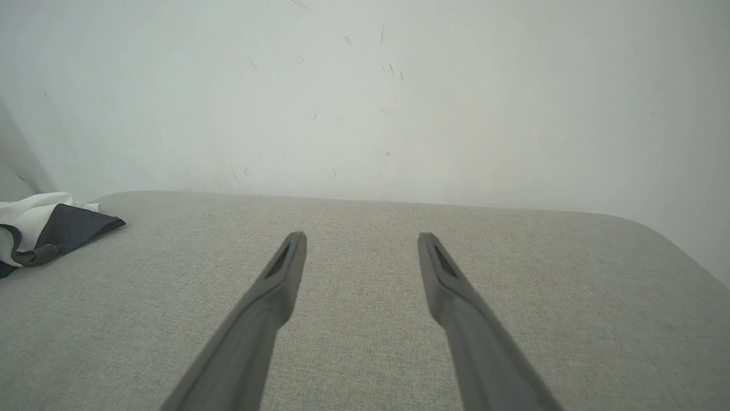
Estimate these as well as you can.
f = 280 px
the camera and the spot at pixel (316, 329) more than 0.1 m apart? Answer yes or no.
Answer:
yes
